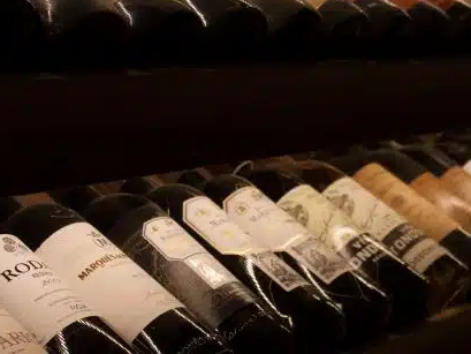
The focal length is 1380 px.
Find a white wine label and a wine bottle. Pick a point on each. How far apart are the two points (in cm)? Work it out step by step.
White wine label: pixel (105, 273), depth ≈ 109.8 cm
Wine bottle: pixel (301, 251), depth ≈ 124.9 cm
Offset in the image plane ≈ 15.2 cm
Depth offset = 124.9 − 109.8 = 15.1 cm
Total distance = √(offset in the image plane² + depth offset²) = √(15.2² + 15.1²) = 21.4 cm
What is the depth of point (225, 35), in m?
1.13
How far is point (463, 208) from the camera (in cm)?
151.9
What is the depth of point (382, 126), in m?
1.26
